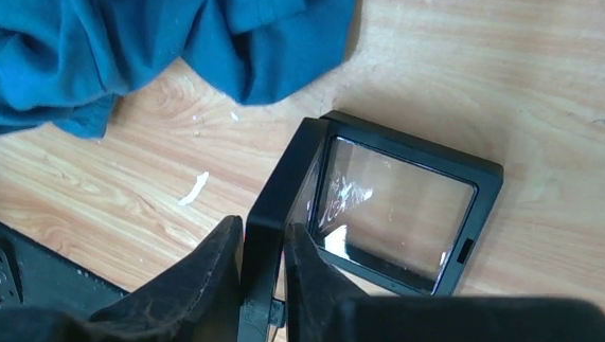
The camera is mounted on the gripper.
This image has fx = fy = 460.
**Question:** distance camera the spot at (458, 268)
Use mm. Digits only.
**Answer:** 180

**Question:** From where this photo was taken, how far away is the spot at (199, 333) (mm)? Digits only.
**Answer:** 68

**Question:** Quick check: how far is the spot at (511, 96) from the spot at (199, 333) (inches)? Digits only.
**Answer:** 5.2

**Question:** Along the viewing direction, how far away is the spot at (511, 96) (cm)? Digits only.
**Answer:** 15.5

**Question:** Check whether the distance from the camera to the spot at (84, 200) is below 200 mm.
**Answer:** no

